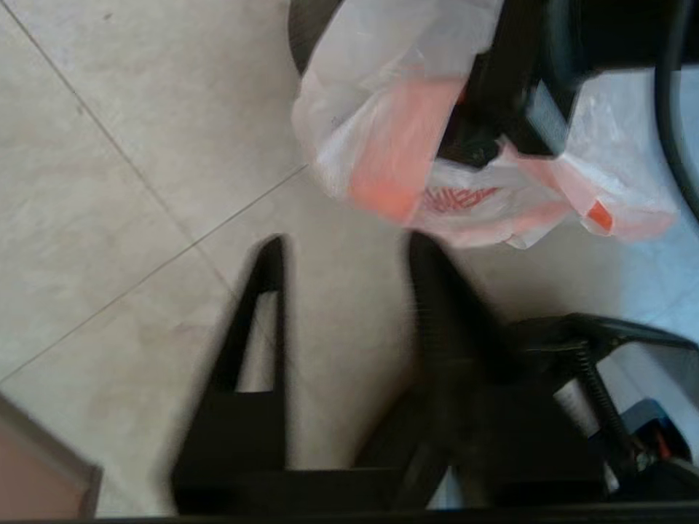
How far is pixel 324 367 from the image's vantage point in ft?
2.278

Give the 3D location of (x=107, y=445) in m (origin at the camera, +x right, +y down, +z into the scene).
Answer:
(-0.337, 0.255, 0.624)

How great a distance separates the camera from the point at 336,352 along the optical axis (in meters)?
0.693

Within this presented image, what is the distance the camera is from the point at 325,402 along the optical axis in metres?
0.714

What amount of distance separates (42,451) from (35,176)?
1.168 ft

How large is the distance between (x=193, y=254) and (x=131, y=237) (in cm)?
7.6

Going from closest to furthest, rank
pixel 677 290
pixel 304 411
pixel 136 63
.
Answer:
1. pixel 136 63
2. pixel 304 411
3. pixel 677 290

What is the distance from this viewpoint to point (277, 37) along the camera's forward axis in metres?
0.538

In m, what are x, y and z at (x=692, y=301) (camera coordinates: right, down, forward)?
(0.623, 0.073, 0.911)

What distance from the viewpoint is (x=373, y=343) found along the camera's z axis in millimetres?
710

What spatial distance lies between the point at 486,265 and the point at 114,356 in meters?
0.547

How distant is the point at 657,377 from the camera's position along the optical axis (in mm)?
558

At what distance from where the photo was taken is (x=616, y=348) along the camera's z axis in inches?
20.29

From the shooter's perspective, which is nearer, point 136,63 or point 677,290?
point 136,63

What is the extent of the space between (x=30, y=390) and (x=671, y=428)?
809mm

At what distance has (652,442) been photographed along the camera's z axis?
0.619m

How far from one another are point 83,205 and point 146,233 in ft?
0.250

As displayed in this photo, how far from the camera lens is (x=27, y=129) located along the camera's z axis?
1.550 feet

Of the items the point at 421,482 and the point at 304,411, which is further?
the point at 304,411

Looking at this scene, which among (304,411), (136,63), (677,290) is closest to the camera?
(136,63)

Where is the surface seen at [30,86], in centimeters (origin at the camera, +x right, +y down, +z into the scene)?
(-33.1, -18.2, 46.0)

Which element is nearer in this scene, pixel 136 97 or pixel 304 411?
pixel 136 97

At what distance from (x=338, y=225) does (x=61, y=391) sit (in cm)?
42.5
